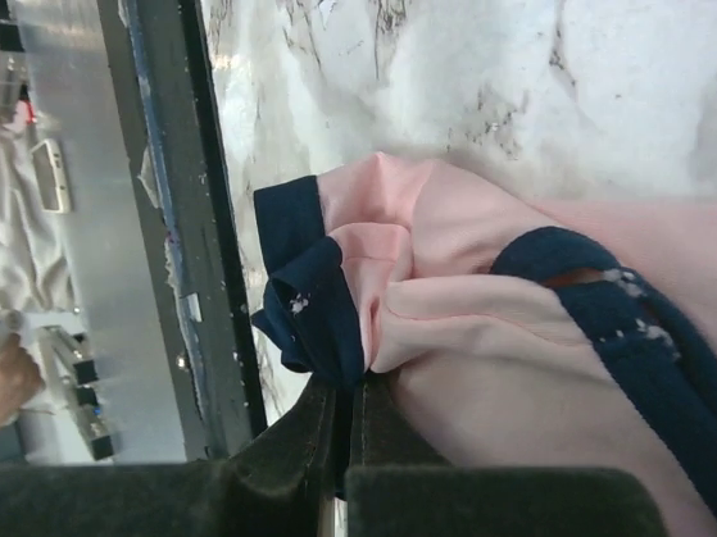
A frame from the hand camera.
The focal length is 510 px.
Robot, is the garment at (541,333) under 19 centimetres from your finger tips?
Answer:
Yes.
